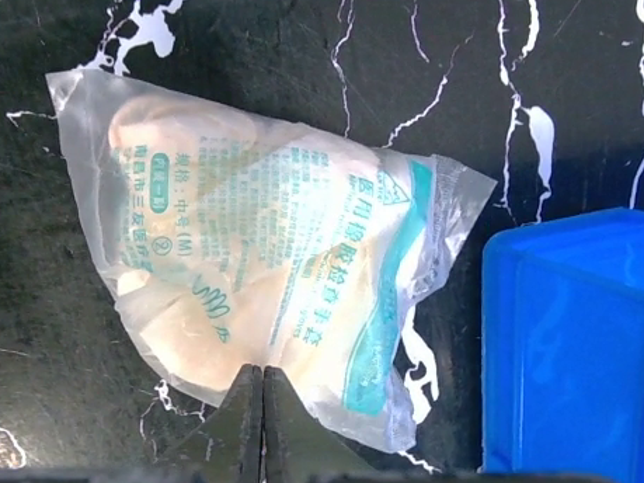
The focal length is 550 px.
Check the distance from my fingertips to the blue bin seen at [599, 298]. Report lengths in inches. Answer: roughly 3.5in
